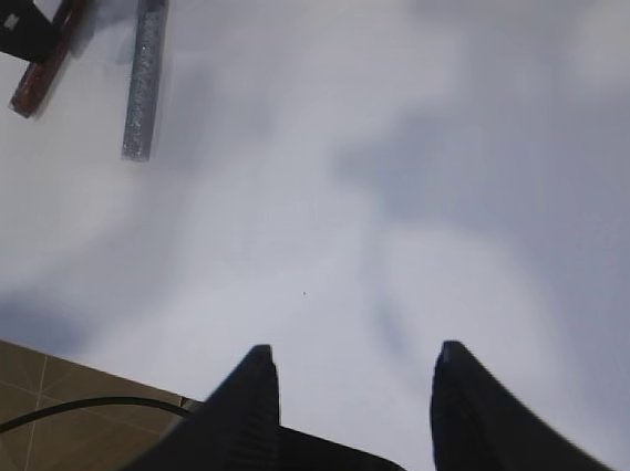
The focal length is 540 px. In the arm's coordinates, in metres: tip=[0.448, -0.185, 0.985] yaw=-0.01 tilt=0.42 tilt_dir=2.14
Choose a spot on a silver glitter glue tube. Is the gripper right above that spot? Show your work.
Silver glitter glue tube: at (141, 113)
Spot straight below the gripper: (426, 260)
Offset right in the picture: about -0.182 m
Offset up in the picture: about 0.091 m
Picture right, in the arm's axes = (cos(yaw), sin(yaw)) = (cos(-0.01), sin(-0.01)) = (1.000, -0.010)
Picture up, in the arm's axes = (-sin(yaw), cos(yaw)) = (0.010, 1.000)
Move = offset right * picture right + offset up * picture up = -0.182 * (1.000, -0.010) + 0.091 * (0.010, 1.000) = (-0.181, 0.093) m
New position = tip + move = (0.448, -0.185) + (-0.181, 0.093) = (0.267, -0.092) m
Length of the move = sqrt((-0.181)^2 + 0.093^2) = 0.203 m
Lined up (within 0.02 m)? 0.203 >= 0.02, so no
